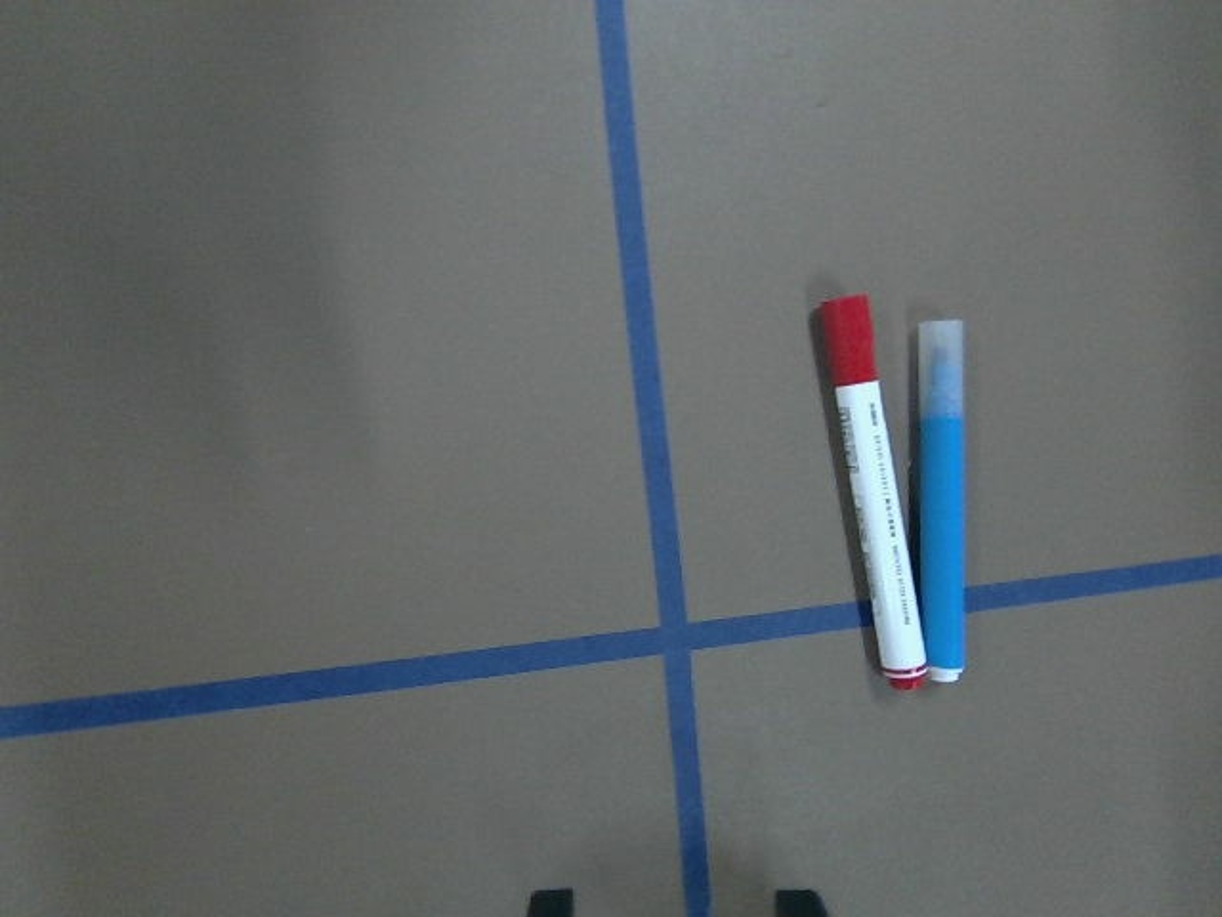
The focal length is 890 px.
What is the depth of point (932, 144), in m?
0.327
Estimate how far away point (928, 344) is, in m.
0.323
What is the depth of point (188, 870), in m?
0.288
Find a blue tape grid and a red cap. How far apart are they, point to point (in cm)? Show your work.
Blue tape grid: pixel (676, 639), depth ≈ 31.7 cm
Red cap: pixel (846, 316), depth ≈ 31.1 cm
Difference in the image plane ≈ 12.9 cm
Depth difference = 31.7 - 31.1 = 0.6 cm
Distance = √(difference in the image plane² + depth difference²) = √(12.9² + 0.6²) = 12.9 cm
